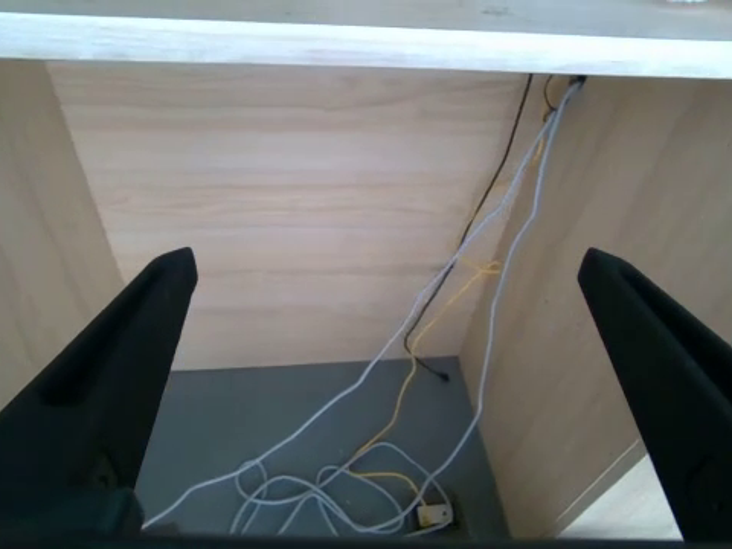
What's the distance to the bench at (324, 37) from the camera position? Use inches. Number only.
9.1
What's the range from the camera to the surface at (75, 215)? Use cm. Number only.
71.2
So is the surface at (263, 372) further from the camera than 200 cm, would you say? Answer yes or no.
No.
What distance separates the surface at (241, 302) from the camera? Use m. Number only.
0.995
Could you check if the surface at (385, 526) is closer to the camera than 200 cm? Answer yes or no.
Yes.
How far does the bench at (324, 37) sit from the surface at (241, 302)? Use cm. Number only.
81.4
